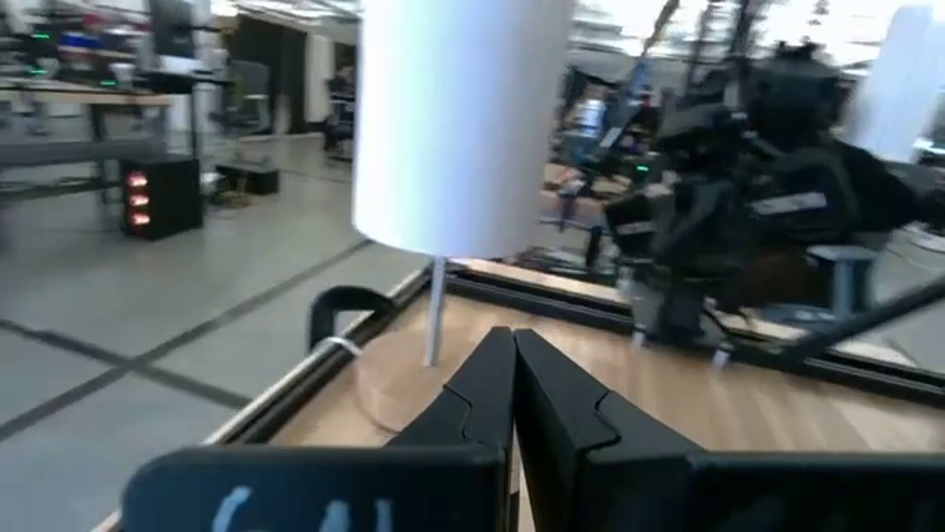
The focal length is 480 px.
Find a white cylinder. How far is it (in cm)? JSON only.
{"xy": [461, 61], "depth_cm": 32.0}
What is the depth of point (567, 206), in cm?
171.2
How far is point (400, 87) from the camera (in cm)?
33.3
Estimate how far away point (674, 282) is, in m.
0.64
